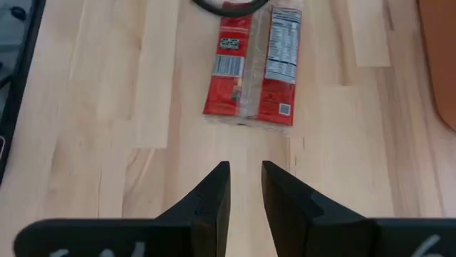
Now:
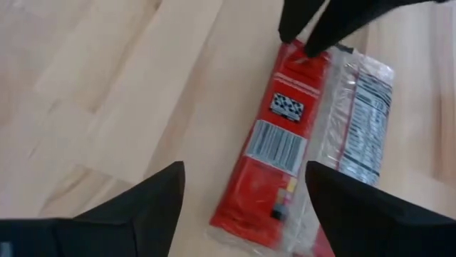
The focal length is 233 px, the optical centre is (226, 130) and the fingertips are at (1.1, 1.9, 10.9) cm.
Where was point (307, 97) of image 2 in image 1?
[240, 34]
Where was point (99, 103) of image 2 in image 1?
[131, 113]
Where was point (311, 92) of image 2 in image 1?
[242, 30]
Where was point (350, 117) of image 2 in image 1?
[270, 39]
